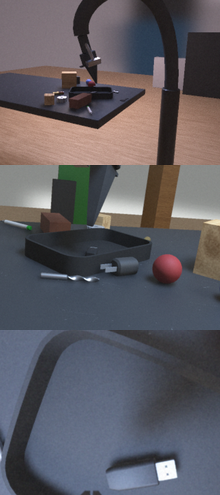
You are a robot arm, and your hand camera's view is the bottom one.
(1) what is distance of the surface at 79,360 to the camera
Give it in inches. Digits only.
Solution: 5.9
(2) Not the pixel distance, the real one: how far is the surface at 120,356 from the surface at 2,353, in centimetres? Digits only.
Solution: 10.3
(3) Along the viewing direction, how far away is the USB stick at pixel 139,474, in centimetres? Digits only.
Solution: 13.3
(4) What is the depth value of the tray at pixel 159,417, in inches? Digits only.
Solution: 5.4
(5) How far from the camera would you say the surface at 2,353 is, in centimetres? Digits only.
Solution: 16.9
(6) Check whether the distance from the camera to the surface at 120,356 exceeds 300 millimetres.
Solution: no
